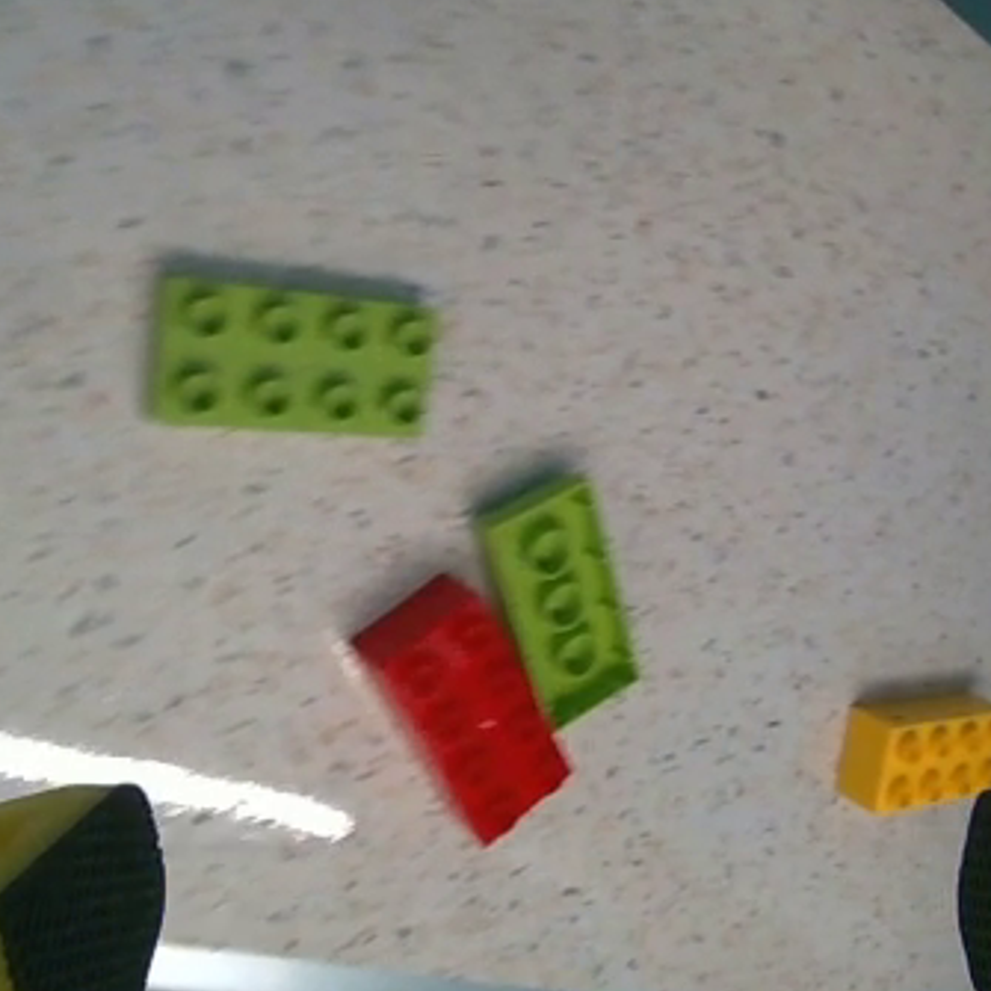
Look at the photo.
Suppose the gripper picks items starting from the bottom of the frame and working up. Which of the small green brick at <252, 359> or the orange-yellow brick at <921, 749> does it pick first? -> the orange-yellow brick
After rotating the image 180 degrees, would the orange-yellow brick at <921, 749> be shown lower than the small green brick at <252, 359>? -> no
Sliding the small green brick at <252, 359> straight sideways in the image until it meets the orange-yellow brick at <921, 749>, which direction would it travel: left or right? -> right
If the small green brick at <252, 359> started tipping sideways toward the orange-yellow brick at <921, 749>, which side of the small green brick at <252, 359>, right or left as the camera sees it, would need a brace? -> right
